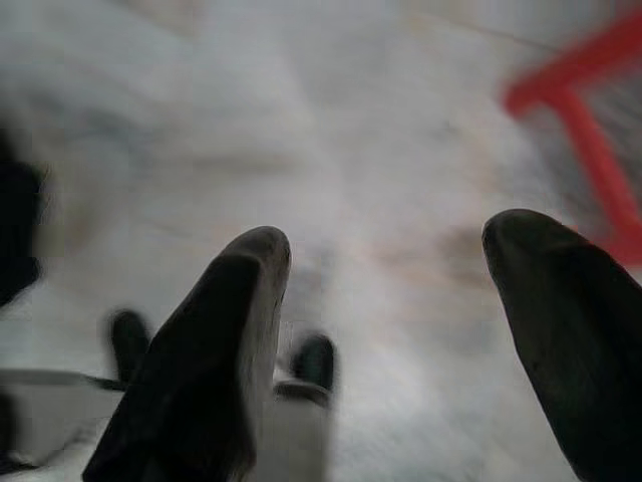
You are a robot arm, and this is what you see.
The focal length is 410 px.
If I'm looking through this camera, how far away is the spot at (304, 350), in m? About 0.579 m
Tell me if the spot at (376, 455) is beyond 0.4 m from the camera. Yes
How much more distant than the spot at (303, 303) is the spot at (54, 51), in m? About 0.212 m
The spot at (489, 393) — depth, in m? About 0.586 m
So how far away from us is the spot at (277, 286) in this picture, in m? About 0.082 m
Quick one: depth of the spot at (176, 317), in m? About 0.062 m
